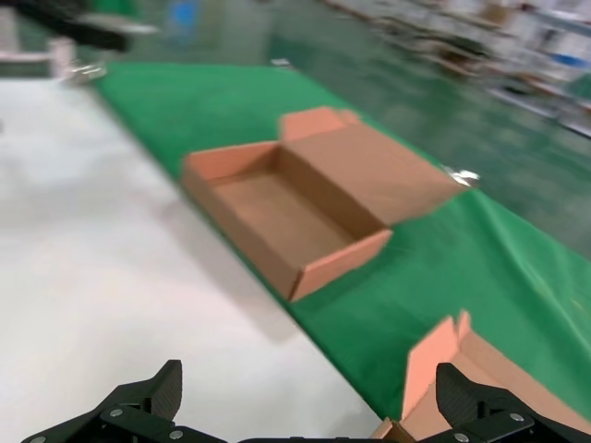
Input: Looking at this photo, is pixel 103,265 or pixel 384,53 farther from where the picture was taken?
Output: pixel 384,53
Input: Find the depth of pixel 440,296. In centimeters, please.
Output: 50.5
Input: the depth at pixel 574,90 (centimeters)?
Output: 407.1
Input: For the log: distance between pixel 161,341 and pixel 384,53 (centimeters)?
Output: 528.6
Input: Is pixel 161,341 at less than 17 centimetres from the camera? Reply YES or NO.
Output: NO
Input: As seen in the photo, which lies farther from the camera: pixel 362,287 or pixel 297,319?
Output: pixel 362,287
